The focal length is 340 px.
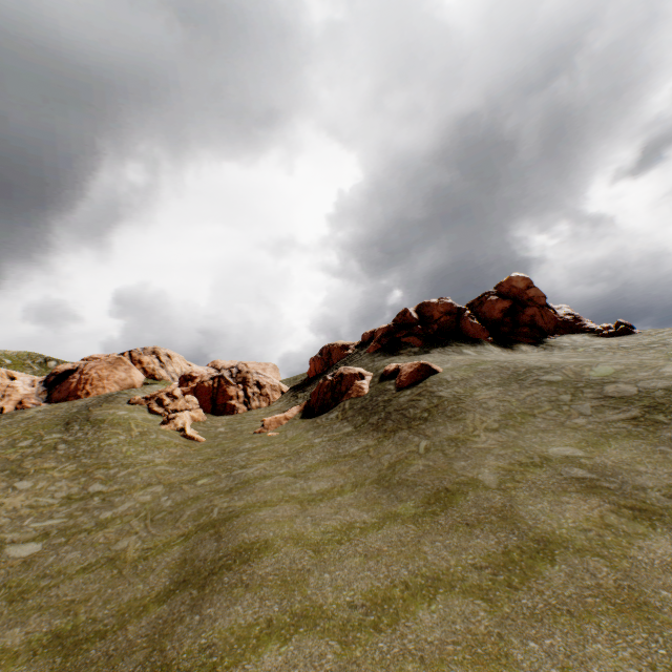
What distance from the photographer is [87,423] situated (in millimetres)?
25781

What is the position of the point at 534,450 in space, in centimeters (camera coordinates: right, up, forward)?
(743, -430, 1255)

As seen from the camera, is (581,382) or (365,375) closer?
(581,382)

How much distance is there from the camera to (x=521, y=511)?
9461 millimetres

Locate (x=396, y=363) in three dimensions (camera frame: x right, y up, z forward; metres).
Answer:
(4.68, -2.16, 26.03)

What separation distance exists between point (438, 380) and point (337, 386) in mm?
8982

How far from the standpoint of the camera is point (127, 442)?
23.2m

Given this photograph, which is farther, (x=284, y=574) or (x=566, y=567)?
(x=284, y=574)

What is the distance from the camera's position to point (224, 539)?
10633 millimetres

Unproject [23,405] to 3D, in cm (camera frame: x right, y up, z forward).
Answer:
(-3277, -733, 3525)

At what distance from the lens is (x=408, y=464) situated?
537 inches

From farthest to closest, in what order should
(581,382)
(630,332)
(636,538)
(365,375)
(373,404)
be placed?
1. (630,332)
2. (365,375)
3. (373,404)
4. (581,382)
5. (636,538)

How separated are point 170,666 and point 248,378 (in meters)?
33.4

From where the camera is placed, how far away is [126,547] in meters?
12.1

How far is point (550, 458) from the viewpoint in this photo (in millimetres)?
11875

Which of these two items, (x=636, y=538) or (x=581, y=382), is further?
(x=581, y=382)

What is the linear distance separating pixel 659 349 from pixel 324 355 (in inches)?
1178

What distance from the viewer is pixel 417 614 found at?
6.68m

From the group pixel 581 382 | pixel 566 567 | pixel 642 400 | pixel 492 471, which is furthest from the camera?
pixel 581 382

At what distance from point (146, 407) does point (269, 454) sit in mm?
17214

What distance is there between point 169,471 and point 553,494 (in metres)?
18.7

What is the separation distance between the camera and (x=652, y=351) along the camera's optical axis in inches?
928

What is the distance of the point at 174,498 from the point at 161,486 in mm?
2233
